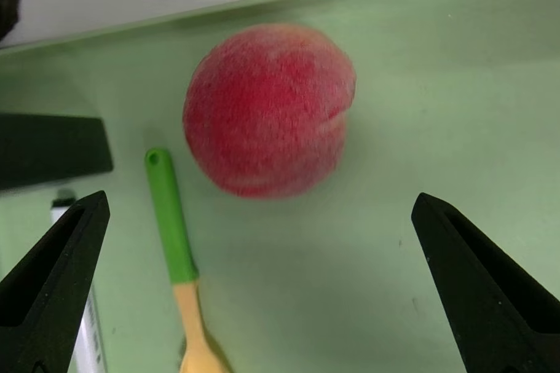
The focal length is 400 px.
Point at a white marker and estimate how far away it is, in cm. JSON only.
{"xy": [88, 352], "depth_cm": 25.8}
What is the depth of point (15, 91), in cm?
24.8
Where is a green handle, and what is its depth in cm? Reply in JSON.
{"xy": [184, 274], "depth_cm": 22.4}
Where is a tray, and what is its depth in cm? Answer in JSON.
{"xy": [482, 115], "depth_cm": 17.6}
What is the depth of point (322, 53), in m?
0.136
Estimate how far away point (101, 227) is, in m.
0.116
